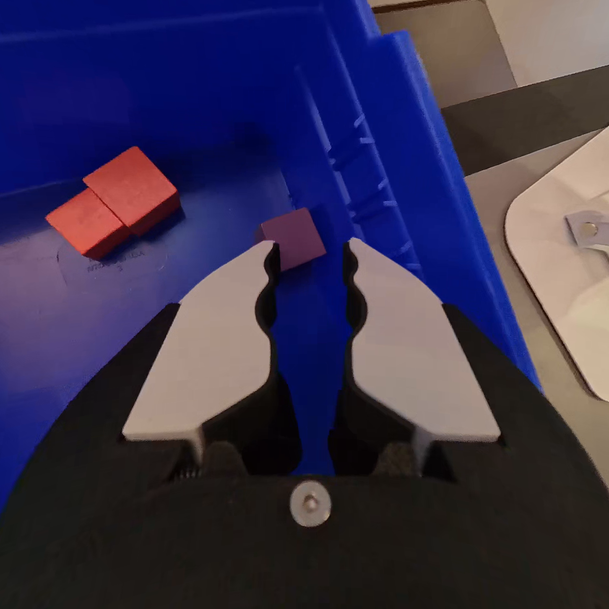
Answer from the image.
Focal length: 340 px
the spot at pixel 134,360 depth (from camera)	78mm
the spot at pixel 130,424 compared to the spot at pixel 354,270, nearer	The spot at pixel 130,424
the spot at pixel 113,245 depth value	152mm
